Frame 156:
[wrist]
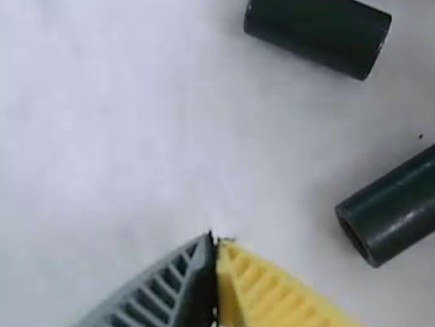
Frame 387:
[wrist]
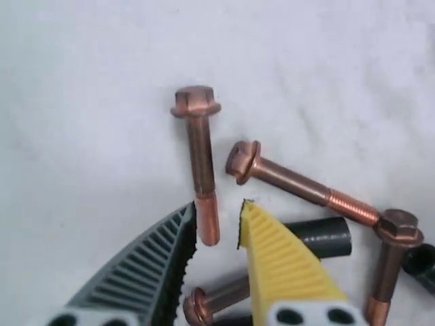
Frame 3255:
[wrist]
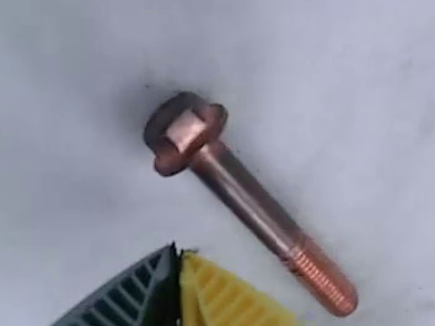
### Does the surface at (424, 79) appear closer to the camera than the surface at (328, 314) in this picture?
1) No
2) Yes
2

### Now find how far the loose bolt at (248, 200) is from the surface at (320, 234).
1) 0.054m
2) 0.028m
2

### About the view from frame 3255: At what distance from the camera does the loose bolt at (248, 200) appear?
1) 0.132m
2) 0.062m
1

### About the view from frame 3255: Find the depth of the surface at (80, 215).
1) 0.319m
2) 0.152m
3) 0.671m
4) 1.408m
2

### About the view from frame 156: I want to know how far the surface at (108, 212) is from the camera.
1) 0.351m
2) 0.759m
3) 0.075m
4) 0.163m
4

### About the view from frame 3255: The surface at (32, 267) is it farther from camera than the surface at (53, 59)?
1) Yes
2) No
1

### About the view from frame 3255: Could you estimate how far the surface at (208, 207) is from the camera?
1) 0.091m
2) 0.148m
2

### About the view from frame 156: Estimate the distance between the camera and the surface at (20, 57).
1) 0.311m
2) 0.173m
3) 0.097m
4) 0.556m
2

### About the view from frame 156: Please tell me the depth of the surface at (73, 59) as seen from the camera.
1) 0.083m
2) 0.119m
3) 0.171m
3

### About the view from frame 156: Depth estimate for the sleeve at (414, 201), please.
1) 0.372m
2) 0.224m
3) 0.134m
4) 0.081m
3

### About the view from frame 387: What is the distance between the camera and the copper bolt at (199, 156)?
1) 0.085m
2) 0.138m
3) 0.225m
2

